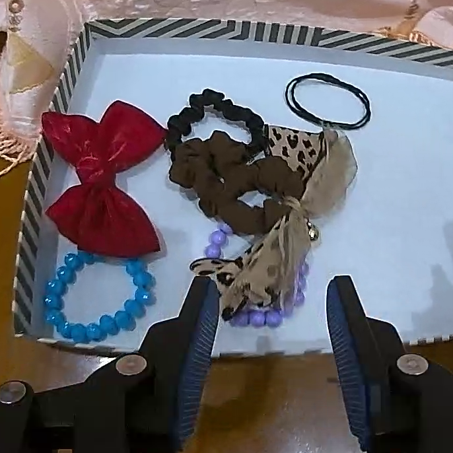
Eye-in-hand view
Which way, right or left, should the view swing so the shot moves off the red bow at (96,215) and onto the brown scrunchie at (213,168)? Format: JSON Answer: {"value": "right"}
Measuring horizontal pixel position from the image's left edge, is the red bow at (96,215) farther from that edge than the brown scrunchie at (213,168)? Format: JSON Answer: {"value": "no"}
